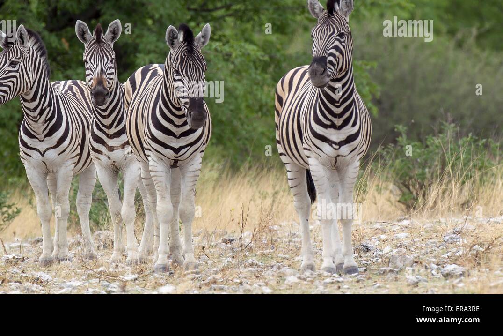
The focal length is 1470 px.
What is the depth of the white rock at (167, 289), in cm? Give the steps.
Edges: (157, 290), (175, 289)
True size ≈ 15.7 cm
Size in pixels = sqrt((175 - 157)^2 + (290 - 289)^2) = 18 px
Depth = focal length * true size / size in pixels = 1470 * 15.7 / 18 = 1282.2 cm
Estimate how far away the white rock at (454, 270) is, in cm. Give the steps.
Edges: (440, 271), (465, 270)
True size ≈ 22.1 cm
Size in pixels = sqrt((465 - 440)^2 + (271 - 270)^2) = 25 px
Depth = focal length * true size / size in pixels = 1470 * 22.1 / 25 = 1299.5 cm
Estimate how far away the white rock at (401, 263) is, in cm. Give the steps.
Edges: (388, 262), (413, 262)
True size ≈ 24.5 cm
Size in pixels = 413 - 388 = 25 px
Depth = focal length * true size / size in pixels = 1470 * 24.5 / 25 = 1440.6 cm
